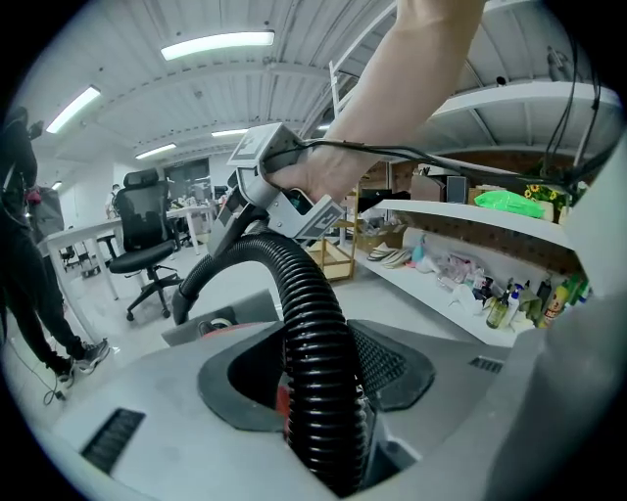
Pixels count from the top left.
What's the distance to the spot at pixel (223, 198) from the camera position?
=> 274.0 centimeters
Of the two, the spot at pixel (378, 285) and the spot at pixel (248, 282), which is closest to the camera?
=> the spot at pixel (378, 285)
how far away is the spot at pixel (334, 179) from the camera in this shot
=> 16.5 centimeters
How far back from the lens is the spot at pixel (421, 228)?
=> 119.3 centimeters
